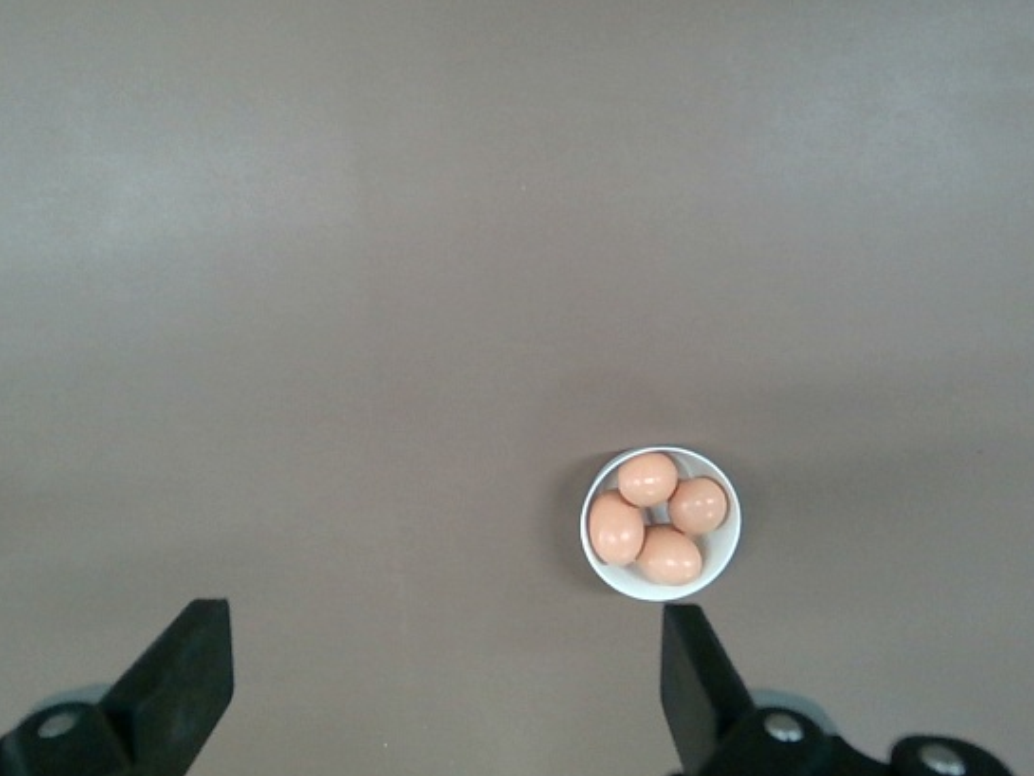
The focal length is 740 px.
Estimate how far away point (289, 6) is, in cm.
52.7
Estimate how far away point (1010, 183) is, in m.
0.549
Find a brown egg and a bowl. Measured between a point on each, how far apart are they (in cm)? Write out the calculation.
Brown egg: at (672, 562), depth ≈ 52.3 cm
Bowl: at (718, 543), depth ≈ 53.7 cm
Offset in the image plane ≈ 3.8 cm
Depth offset = 53.7 − 52.3 = 1.4 cm
Total distance = √(offset in the image plane² + depth offset²) = √(3.8² + 1.4²) = 4.0 cm
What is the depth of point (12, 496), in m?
0.577
